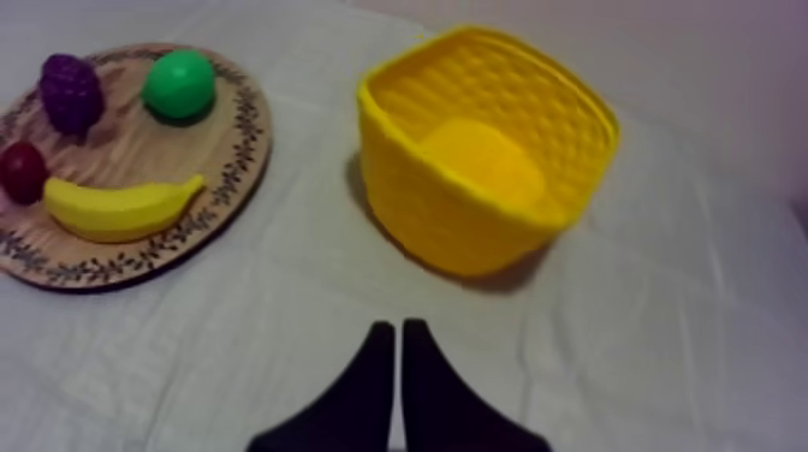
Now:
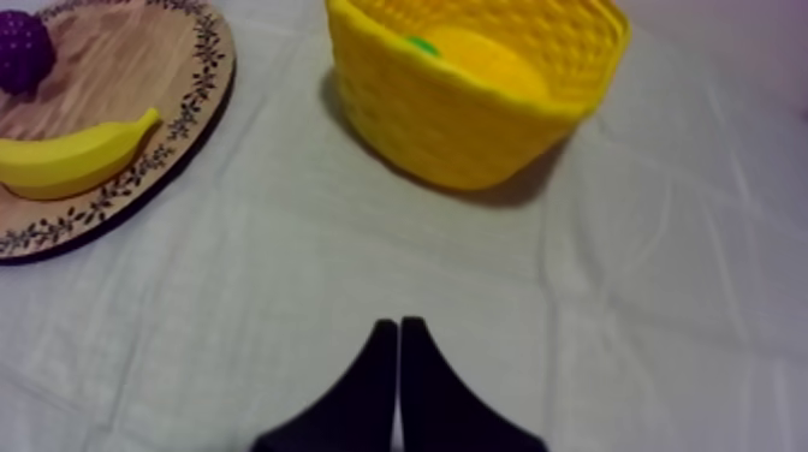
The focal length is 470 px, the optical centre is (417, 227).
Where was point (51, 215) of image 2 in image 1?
[101, 256]
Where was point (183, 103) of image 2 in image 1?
[224, 172]
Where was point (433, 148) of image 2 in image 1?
[438, 240]
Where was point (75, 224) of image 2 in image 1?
[125, 268]
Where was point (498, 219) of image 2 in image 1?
[489, 301]
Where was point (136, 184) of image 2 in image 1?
[182, 241]
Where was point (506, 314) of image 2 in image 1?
[487, 383]
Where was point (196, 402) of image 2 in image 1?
[222, 431]
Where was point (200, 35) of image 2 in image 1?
[239, 106]
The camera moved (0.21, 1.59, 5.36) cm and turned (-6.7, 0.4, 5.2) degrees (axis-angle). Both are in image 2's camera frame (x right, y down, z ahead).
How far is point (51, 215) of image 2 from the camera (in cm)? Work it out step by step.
In image 1: (101, 256)
Lens distortion: too large to triangulate
Depth ≈ 23.1 cm
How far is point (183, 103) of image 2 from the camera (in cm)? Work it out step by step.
In image 1: (224, 172)
Lens distortion: too large to triangulate
Depth ≈ 29.4 cm
